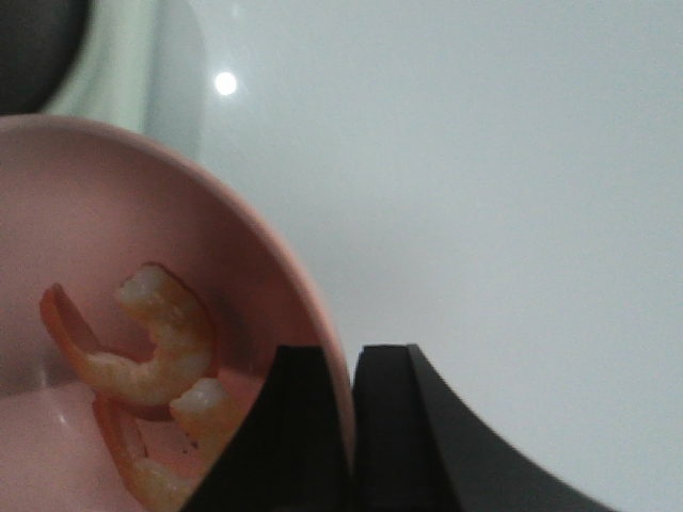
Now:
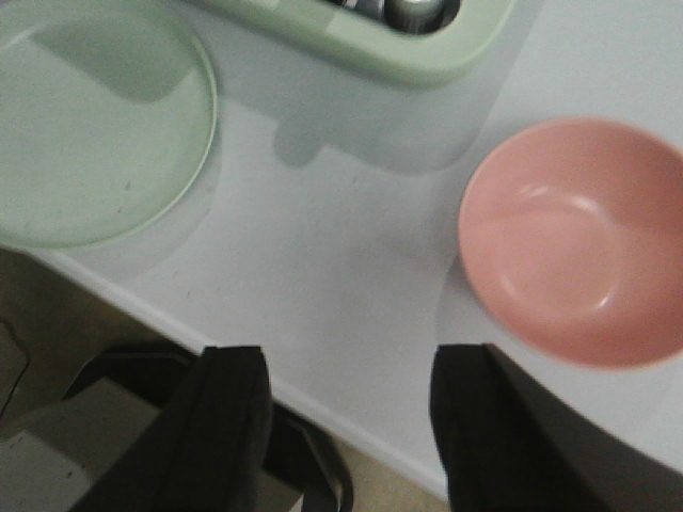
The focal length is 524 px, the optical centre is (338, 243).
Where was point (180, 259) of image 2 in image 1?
out of view
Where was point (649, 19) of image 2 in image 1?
[309, 154]
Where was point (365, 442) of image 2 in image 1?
out of view
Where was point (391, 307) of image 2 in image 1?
out of view
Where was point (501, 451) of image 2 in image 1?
on the gripper
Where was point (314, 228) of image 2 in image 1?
out of view
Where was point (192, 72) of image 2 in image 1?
out of view
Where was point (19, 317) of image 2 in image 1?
out of view
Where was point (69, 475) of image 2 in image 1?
out of view
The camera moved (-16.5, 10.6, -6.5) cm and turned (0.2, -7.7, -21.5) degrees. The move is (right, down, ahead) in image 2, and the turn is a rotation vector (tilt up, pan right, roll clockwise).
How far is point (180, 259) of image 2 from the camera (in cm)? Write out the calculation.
Match in image 1: out of view, so can't triangulate
Depth ≈ 32.8 cm
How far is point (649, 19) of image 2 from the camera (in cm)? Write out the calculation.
Match in image 1: (309, 154)
Lens distortion: small
With the camera's turn undone = (309, 154) rotated by (-0.2, 7.7, 21.5) degrees = (412, 164)
Parallax in x = 412 - 649 = -237 px
Pixels from centre = 412 - 338 = 74 px
Depth = (focal length * move right - pixels from centre * move ahead) / parallax = (524 * (-16.5) - 74 * (-6.5)) / (-237) = (-8646 - (-481)) / (-237) = -8165 / (-237) = 34.5 cm
